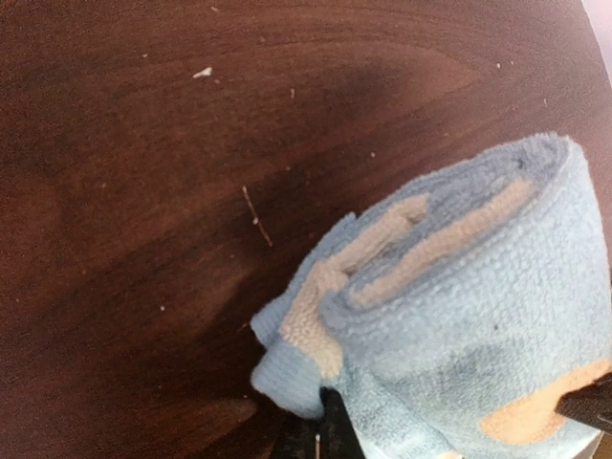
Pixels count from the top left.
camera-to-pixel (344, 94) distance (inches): 3.9
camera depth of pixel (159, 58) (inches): 2.9
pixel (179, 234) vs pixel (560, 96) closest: pixel (179, 234)
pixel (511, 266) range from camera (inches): 2.1
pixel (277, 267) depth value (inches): 3.6
